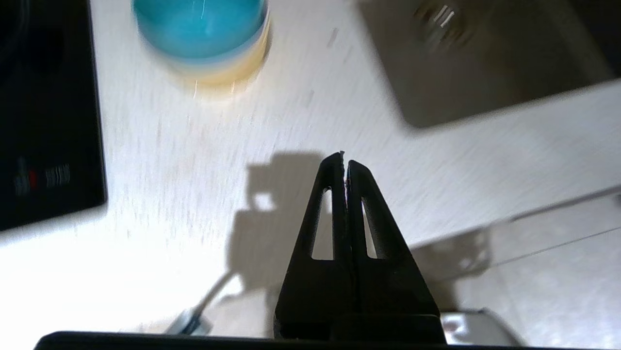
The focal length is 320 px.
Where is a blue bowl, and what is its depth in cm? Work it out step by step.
Location: (192, 28)
Edges: (139, 29), (258, 29)
Span in the image = 258 - 139 = 119 px
Real span ≈ 10.2 cm
Depth = focal length × real span / span in the image = 320 × 10.2 / 119 = 27.4 cm
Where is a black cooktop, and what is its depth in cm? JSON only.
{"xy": [52, 178], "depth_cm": 29.7}
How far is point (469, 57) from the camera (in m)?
0.349
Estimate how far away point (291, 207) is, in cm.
29.5
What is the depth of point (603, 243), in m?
1.062
